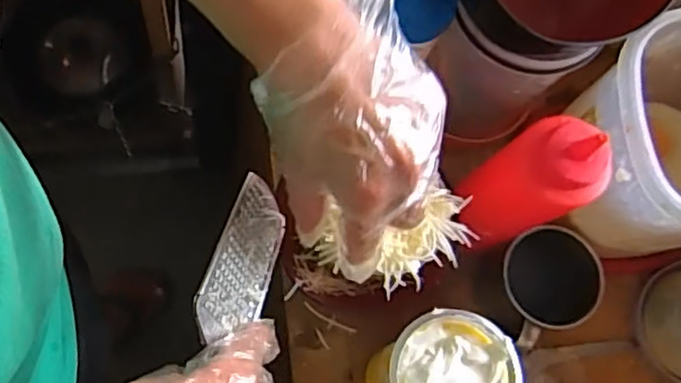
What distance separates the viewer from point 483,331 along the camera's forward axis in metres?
0.48

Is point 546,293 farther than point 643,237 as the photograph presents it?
Yes

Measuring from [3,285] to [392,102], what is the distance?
0.720 ft

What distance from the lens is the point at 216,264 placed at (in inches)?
14.70

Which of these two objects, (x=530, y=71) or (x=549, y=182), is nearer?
(x=549, y=182)

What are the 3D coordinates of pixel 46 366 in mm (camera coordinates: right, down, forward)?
(-199, 118, 423)

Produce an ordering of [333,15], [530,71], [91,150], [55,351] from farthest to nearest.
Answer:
[91,150] > [530,71] > [55,351] > [333,15]

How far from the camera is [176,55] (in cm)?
105.8

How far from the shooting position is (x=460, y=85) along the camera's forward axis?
59.3cm

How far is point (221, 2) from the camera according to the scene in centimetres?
33.9

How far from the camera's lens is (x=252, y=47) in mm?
351

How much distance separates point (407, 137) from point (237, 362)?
147mm

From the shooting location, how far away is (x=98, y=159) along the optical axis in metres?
1.45

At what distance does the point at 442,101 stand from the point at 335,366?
29.7 centimetres

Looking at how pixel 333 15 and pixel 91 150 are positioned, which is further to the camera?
pixel 91 150

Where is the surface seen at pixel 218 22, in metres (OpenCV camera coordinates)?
(-0.065, -0.088, 0.351)

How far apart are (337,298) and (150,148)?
0.94 m

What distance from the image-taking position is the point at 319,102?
34.6cm

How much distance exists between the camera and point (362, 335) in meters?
0.60

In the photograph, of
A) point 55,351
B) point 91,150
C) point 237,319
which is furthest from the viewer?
point 91,150

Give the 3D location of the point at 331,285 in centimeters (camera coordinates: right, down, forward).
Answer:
(-0.9, 8.5, 59.4)

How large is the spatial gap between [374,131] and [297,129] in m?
0.04

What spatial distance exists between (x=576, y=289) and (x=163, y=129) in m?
0.97
